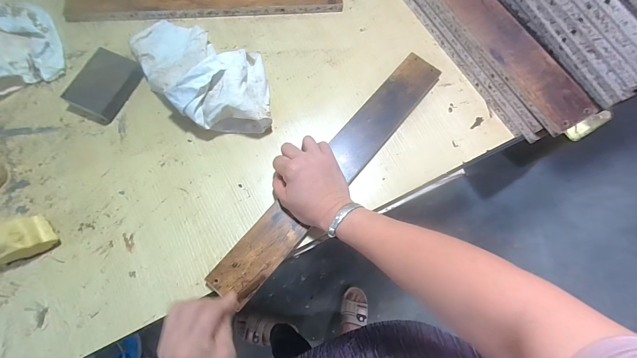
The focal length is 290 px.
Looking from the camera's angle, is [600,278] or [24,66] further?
[600,278]

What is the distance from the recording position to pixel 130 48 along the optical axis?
18.85 inches

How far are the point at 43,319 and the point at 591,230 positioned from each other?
74.30 inches

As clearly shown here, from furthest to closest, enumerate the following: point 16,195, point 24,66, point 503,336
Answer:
point 24,66 > point 16,195 > point 503,336

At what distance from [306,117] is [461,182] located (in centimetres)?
110.1

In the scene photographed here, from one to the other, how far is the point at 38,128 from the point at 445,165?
0.615m

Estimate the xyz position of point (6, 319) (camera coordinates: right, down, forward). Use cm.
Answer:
(-38.3, 17.3, 36.2)

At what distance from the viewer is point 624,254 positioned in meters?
1.381

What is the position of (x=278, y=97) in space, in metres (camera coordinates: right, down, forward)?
(-0.064, -0.130, 0.471)

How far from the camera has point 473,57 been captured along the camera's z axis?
46.7 cm

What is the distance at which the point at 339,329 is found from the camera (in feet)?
3.883

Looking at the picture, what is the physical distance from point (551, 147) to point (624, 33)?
55.53 inches

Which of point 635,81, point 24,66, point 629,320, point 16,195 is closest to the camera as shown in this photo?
point 635,81

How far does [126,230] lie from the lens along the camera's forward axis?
15.75 inches

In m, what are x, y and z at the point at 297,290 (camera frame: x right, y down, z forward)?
(-0.087, 0.456, 1.203)

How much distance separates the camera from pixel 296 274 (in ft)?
4.023

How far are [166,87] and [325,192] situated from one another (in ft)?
0.895

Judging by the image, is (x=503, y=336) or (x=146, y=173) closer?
(x=503, y=336)

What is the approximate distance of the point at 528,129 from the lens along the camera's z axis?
43.8 cm

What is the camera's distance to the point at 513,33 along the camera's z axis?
0.437 metres

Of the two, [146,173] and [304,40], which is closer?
[146,173]

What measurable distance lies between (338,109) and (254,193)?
0.615 feet

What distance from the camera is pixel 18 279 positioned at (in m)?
0.371
